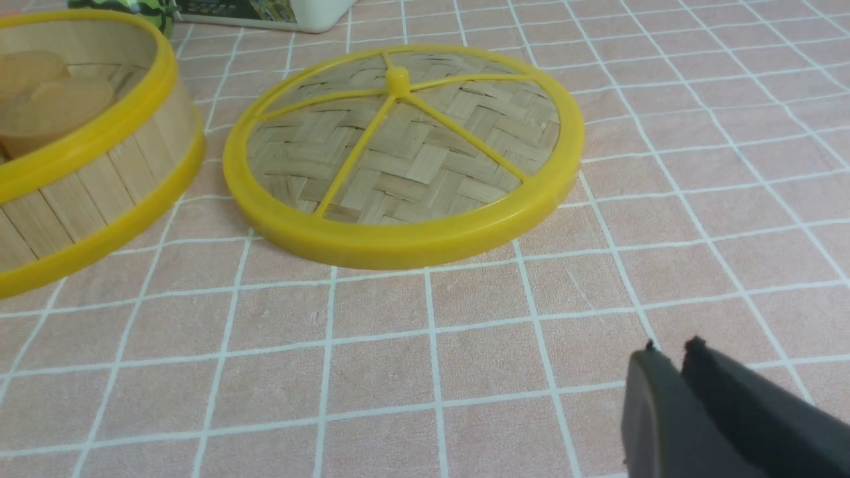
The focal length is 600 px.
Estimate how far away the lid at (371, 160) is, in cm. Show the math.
Real size: about 21.2 cm
Endpoints: (225, 177), (583, 137)
Size in pixels = sqrt((583 - 225)^2 + (177 - 137)^2) = 360 px
Depth = focal length * real size / size in pixels = 600 * 21.2 / 360 = 35.3 cm
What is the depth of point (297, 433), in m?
0.25
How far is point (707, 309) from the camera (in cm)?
27.8
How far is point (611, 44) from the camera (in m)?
0.47
